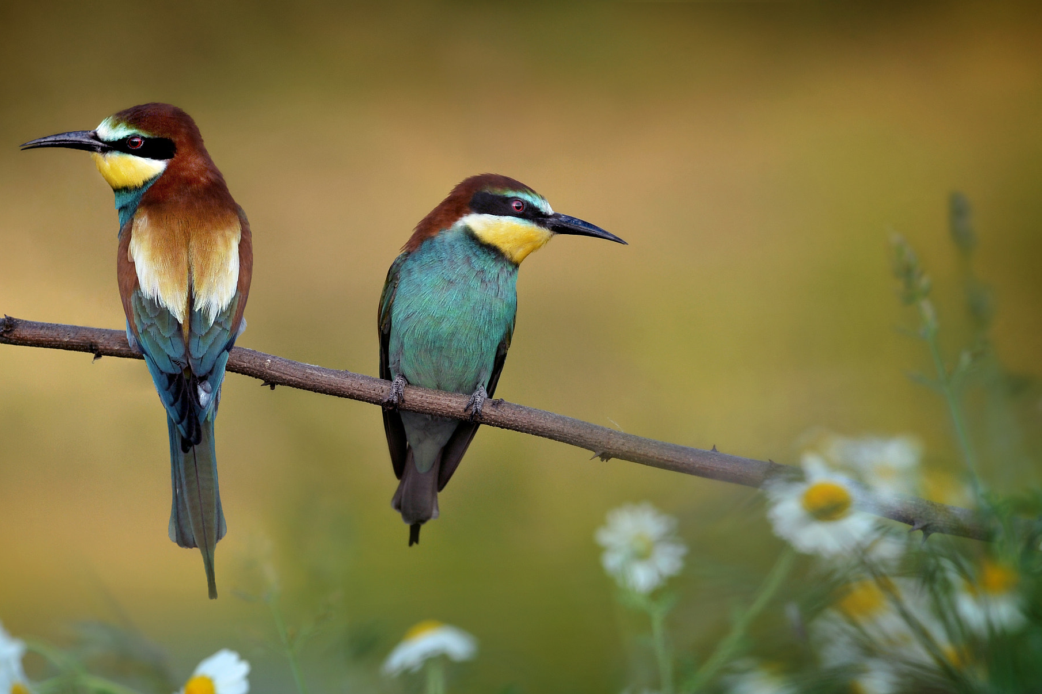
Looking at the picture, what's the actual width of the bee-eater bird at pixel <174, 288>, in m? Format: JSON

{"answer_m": 0.060}

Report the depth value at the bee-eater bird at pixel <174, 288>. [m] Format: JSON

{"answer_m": 0.579}

